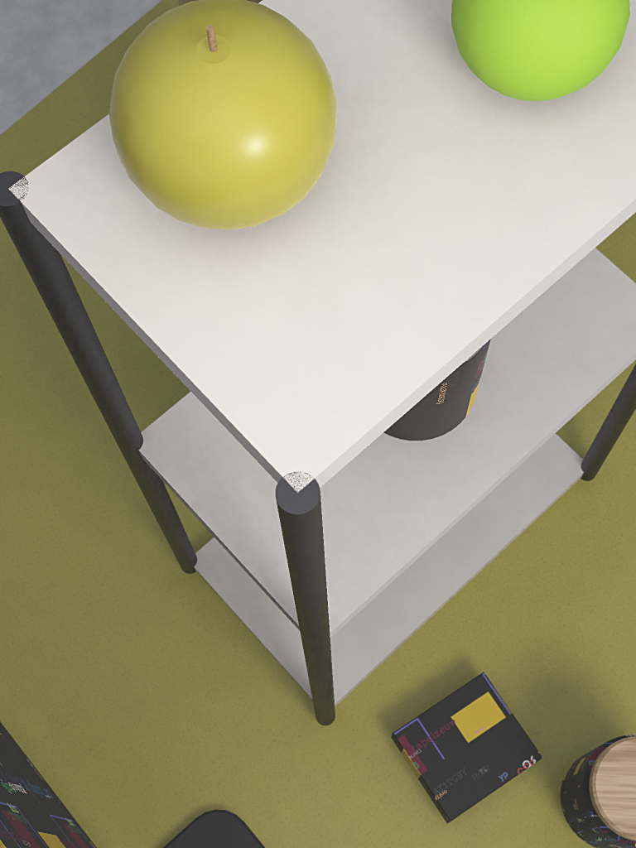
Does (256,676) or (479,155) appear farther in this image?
(256,676)

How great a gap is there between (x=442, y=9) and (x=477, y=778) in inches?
23.57

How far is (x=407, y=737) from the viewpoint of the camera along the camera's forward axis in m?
0.912

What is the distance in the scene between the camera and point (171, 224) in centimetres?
45.3

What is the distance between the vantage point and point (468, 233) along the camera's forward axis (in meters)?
0.449

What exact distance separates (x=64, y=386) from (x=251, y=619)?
0.873ft

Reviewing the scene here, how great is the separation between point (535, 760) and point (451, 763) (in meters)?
0.062

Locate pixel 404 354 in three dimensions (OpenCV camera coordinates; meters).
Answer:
(0.031, -0.025, 0.432)

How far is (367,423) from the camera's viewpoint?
0.423 metres

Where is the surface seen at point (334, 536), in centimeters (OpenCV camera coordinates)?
(0.9, 6.4, 69.6)

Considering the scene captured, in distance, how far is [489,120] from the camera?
0.467 m

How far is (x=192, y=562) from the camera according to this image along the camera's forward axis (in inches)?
38.03

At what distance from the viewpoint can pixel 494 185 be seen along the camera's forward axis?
0.456 metres

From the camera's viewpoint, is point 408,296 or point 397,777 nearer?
point 408,296

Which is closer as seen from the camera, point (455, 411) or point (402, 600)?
point (455, 411)

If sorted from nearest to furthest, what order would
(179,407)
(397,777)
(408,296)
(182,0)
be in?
(408,296), (182,0), (179,407), (397,777)

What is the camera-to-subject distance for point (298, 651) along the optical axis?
3.120 ft

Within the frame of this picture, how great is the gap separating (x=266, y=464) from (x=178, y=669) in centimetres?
57.4

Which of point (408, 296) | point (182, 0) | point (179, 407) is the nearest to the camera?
point (408, 296)

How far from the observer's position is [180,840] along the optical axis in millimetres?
908

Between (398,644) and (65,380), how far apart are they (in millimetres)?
366

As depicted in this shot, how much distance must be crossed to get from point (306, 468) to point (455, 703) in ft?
1.802

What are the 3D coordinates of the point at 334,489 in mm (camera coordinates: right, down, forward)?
(9, 38, 706)
